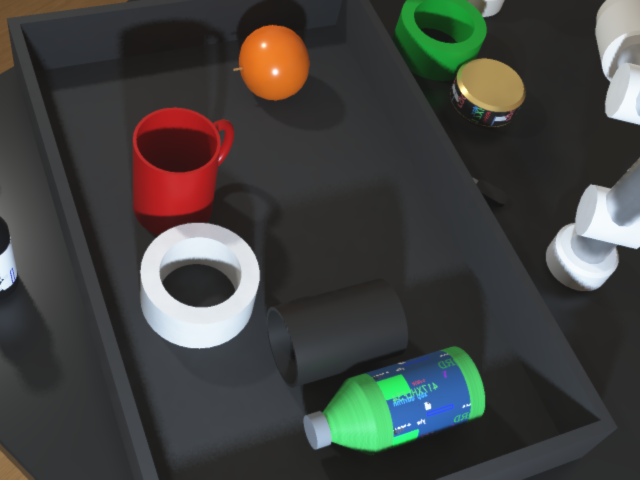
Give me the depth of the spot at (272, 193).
It's roughly 93.8cm from the lens.
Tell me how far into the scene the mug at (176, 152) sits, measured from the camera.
About 89.5cm.
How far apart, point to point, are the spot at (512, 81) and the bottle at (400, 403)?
Looks like 47.2cm.
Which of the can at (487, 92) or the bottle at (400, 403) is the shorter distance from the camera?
It's the bottle.
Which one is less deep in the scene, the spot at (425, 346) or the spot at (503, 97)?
the spot at (425, 346)
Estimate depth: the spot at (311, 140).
Depth: 98.8cm.
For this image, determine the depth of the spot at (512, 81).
It's roughly 105.2cm from the lens.
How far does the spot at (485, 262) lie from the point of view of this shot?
It's 89.6cm away.
